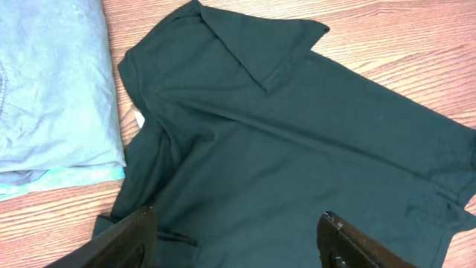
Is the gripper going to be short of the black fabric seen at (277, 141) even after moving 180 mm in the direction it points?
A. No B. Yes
B
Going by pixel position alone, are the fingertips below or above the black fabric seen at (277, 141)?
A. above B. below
B
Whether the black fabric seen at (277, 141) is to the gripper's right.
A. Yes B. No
A
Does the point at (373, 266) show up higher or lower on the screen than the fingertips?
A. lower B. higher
A
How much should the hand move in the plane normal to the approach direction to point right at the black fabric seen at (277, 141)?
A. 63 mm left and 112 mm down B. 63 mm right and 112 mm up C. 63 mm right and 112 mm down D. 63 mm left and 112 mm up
C
